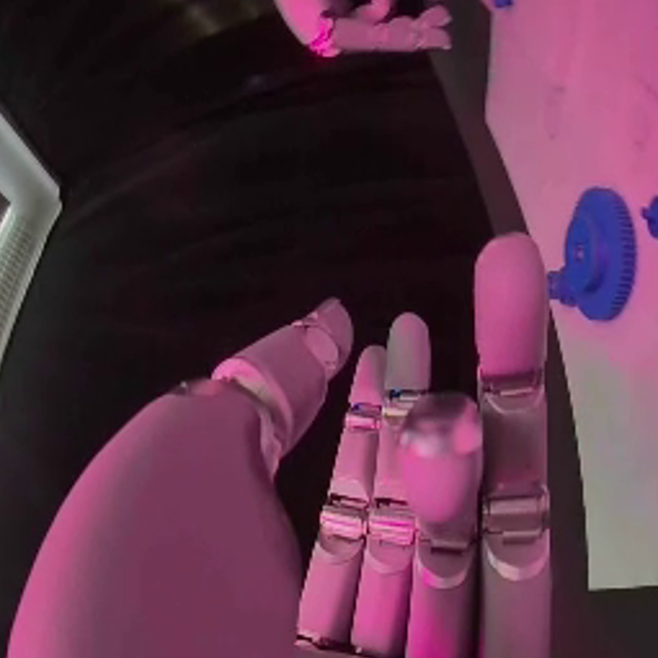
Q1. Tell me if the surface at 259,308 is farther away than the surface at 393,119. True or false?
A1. false

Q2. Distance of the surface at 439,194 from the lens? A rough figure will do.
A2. 720 millimetres

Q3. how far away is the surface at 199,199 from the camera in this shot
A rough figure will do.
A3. 915 millimetres

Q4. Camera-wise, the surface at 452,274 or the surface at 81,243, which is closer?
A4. the surface at 452,274

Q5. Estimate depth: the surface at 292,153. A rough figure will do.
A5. 887 millimetres

